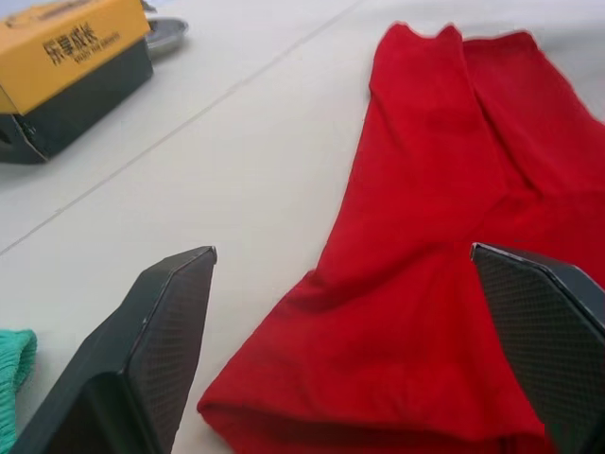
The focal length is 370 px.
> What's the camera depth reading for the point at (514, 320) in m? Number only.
0.080
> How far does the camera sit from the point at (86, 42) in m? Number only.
0.334
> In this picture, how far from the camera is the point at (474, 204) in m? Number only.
0.231
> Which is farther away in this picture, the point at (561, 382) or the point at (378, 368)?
point at (378, 368)
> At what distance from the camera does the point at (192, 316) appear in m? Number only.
0.080
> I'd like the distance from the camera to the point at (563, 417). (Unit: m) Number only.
0.065
